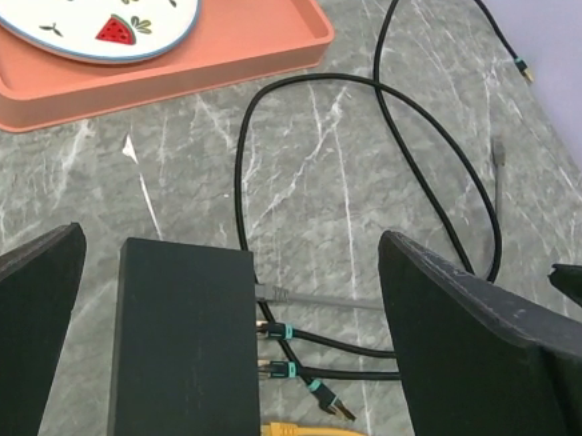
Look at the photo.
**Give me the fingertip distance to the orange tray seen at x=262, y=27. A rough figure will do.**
435 mm.

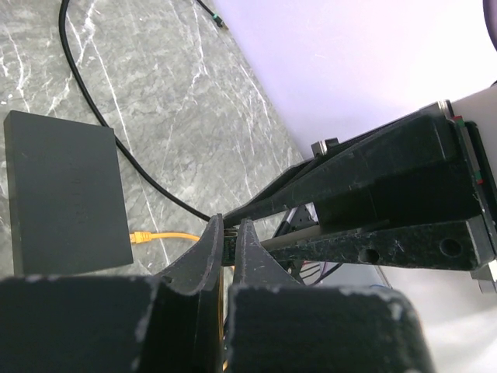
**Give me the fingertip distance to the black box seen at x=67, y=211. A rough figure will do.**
216 mm.

